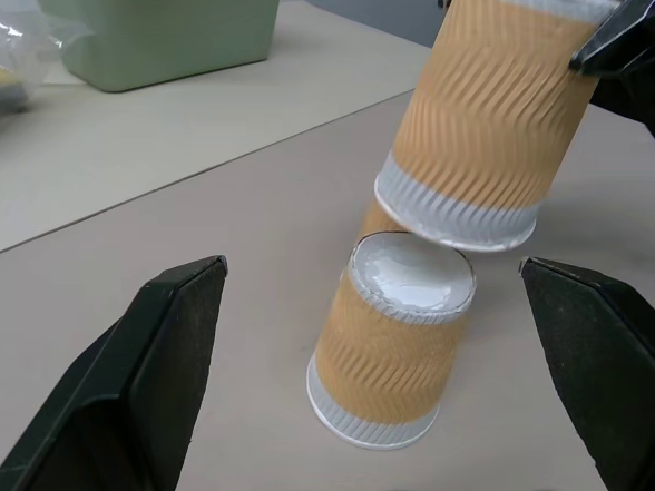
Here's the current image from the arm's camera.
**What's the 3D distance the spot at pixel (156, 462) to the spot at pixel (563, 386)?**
Around 7.4 centimetres.

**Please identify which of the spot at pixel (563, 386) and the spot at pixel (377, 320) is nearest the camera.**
The spot at pixel (563, 386).

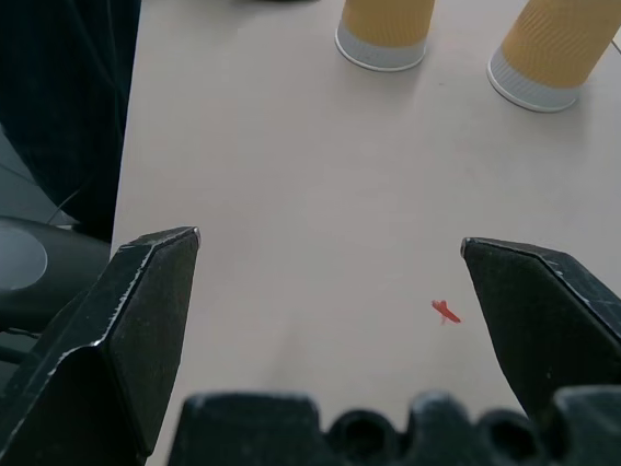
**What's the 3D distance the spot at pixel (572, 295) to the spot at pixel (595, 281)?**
Around 0.6 centimetres.

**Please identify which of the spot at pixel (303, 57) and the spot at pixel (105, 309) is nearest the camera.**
The spot at pixel (105, 309).

